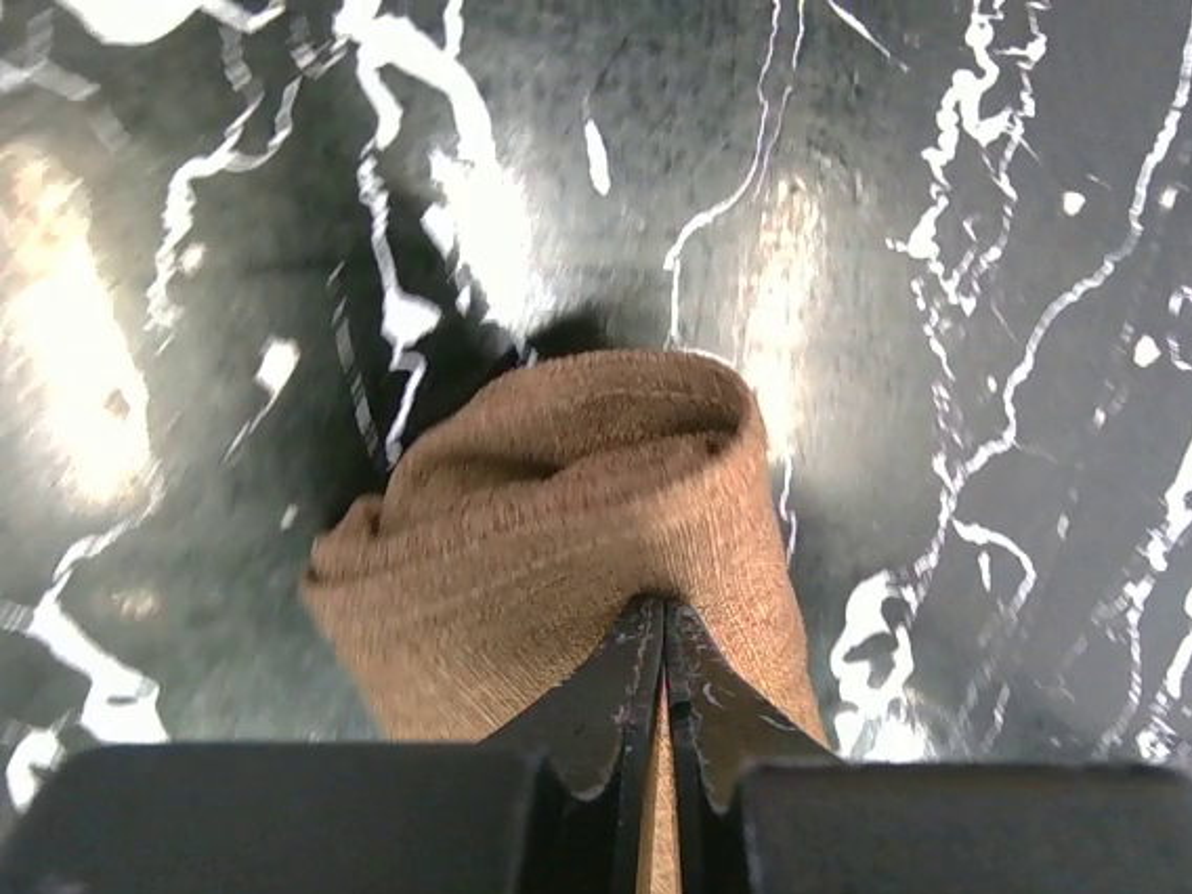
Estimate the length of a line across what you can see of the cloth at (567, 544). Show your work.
Actual size ≈ 8.1 cm
Edges: (315, 546), (781, 544)
Apparent size = sqrt((781 - 315)^2 + (546 - 544)^2) = 466 px
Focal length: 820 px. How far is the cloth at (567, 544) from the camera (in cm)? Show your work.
Distance = focal length * actual size / apparent size = 820 * 8.1 / 466 = 14.3 cm
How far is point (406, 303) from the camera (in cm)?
12.8
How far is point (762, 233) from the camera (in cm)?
14.5
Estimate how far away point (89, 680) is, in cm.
13.6
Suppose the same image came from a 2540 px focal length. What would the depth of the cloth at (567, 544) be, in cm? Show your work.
Distance = focal length * actual size / apparent size = 2540 * 8.1 / 466 = 44.2 cm
